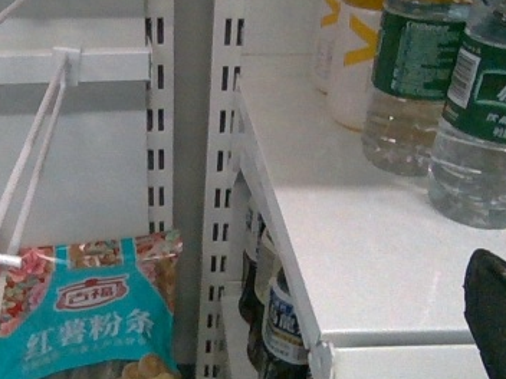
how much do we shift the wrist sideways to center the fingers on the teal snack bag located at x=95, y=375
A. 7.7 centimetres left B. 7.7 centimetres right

A. 7.7 centimetres left

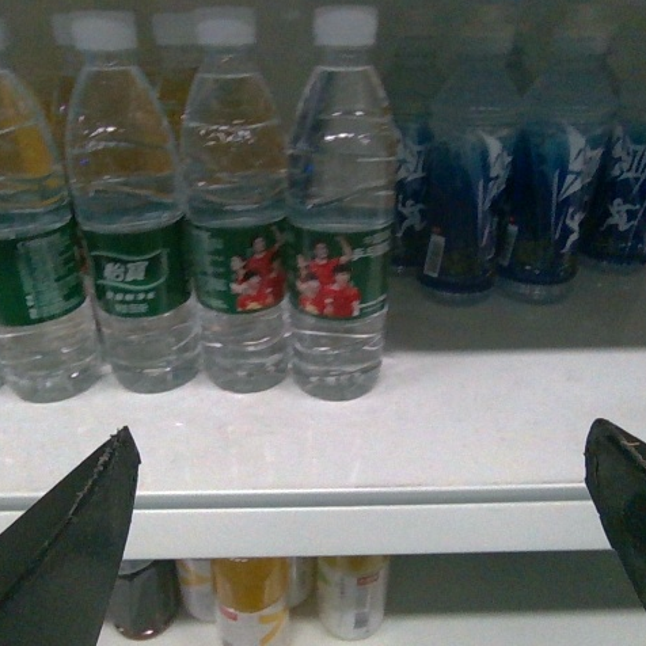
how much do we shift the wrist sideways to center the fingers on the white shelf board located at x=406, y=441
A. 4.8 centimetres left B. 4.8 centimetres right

B. 4.8 centimetres right

